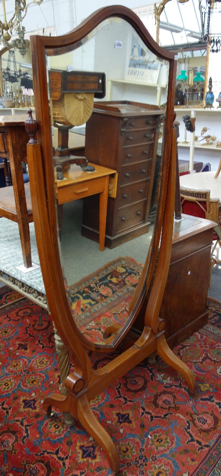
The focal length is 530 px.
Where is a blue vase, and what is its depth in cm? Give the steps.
Location: (209, 95)
Opposite edges: (208, 107), (210, 77)
Size in pixels = √((210 - 208)² + (107 - 77)²) = 30 px
Physical size ≈ 26.8 cm
Depth = focal length · physical size / size in pixels = 530 · 26.8 / 30 = 473.5 cm
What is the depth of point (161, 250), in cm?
208.2
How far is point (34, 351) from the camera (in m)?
2.470
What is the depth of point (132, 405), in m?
2.158
